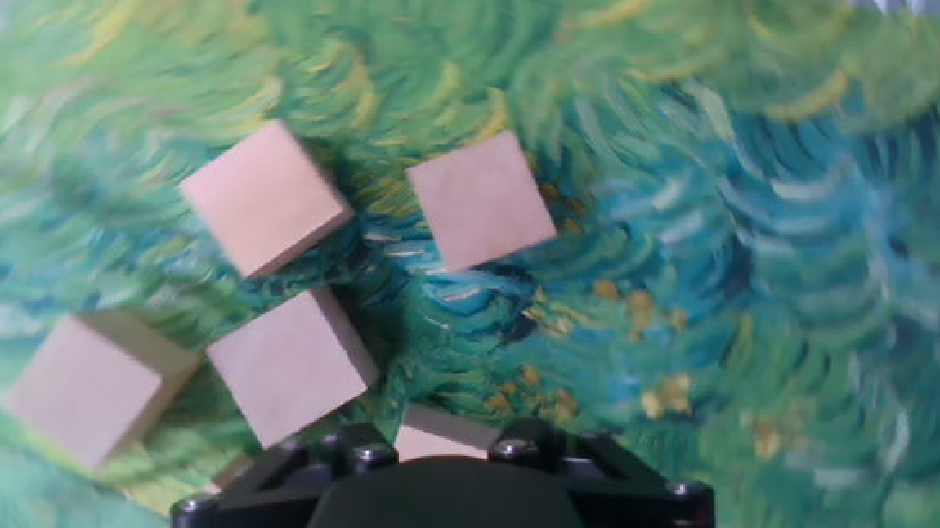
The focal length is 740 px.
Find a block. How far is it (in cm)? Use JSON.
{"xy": [486, 211], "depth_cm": 36.8}
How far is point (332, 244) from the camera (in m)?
0.425
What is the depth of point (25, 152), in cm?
42.2
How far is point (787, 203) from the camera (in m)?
0.433
